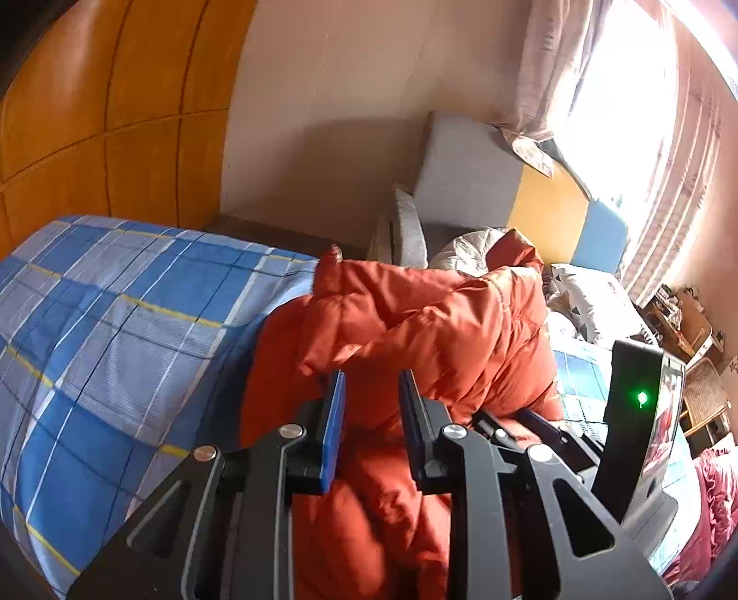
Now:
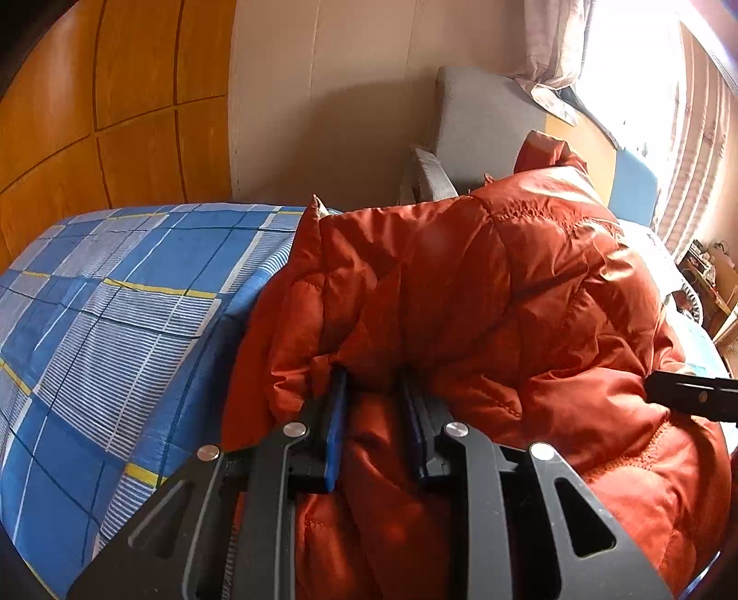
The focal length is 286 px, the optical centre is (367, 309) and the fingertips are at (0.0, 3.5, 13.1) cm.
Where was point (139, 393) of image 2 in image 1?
[162, 397]
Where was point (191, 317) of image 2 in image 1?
[202, 341]
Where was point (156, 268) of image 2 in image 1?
[169, 293]
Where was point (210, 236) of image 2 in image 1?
[213, 270]
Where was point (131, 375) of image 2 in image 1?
[154, 382]
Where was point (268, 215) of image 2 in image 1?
[261, 257]
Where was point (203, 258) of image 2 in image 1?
[209, 291]
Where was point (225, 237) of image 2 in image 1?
[226, 274]
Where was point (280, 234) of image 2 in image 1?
[270, 277]
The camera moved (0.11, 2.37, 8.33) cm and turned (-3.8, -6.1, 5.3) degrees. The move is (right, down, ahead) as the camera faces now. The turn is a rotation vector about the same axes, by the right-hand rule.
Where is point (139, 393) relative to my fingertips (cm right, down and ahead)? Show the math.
Same point in image 1: (162, 397)
Lens distortion: too large to triangulate
Estimated depth ≈ 14.5 cm
Right of the camera ≈ -15.9 cm
Down from the camera ≈ 5.9 cm
Offset = (right, down, depth) − fingertips = (-15.9, 5.9, 14.5) − (0.0, 3.5, 13.1) = (-15.9, 2.4, 1.4) cm
Would closing now pinch that exact spot? no
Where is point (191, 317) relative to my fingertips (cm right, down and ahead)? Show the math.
Same point in image 1: (202, 341)
Lens distortion: significant, but it mostly cancels in the depth
With the camera's turn undone = (202, 341) rotated by (3.8, 6.1, -5.3) degrees = (244, 334)
Disparity in x = 244 − 191 = 53 px
Pixels from centre = 244 − 367 = -123 px
Depth = (focal length × move right − pixels from centre × move ahead) / disparity = (286 × 0.11 − (-123) × 8.33) / 53 = (31.46 − (-1024.59)) / 53 = 1056.05 / 53 = 19.9 cm
Right of the camera ≈ -14.2 cm
Down from the camera ≈ 0.7 cm
Offset = (right, down, depth) − fingertips = (-14.2, 0.7, 19.9) − (0.0, 3.5, 13.1) = (-14.2, -2.8, 6.8) cm
Would closing now pinch that exact spot? no
